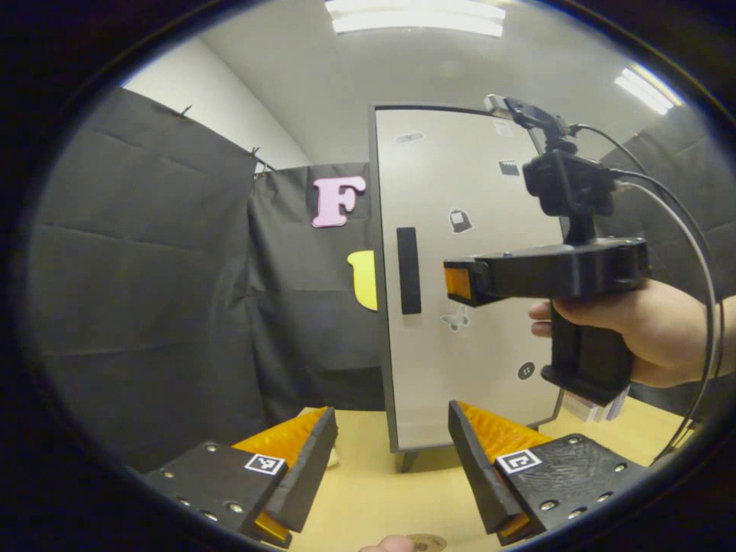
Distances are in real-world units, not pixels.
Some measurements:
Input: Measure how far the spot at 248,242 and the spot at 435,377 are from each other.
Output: 44.5 in
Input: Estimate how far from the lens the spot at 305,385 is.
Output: 39.6 in
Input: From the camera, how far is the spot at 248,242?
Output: 45.3 in
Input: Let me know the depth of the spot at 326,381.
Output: 39.7 in
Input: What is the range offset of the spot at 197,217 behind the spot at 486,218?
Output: 16.1 in
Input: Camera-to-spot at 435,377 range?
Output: 15.5 in
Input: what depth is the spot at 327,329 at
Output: 40.8 in
